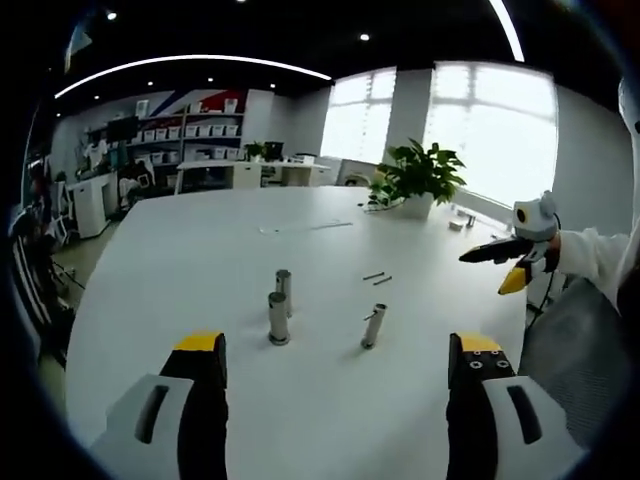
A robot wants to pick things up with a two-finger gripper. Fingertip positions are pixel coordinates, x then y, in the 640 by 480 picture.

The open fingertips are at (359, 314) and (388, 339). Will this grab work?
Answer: Yes

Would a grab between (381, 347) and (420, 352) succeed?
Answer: No

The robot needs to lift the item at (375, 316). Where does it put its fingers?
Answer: [[359, 321], [387, 331]]

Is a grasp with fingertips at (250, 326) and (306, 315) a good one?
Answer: Yes

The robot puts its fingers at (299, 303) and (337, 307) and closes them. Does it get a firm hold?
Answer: No

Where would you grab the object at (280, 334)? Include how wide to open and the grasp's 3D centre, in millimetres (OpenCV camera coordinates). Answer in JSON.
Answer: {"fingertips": [[260, 318], [296, 318]], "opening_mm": 41, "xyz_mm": [-62, 82, 218]}

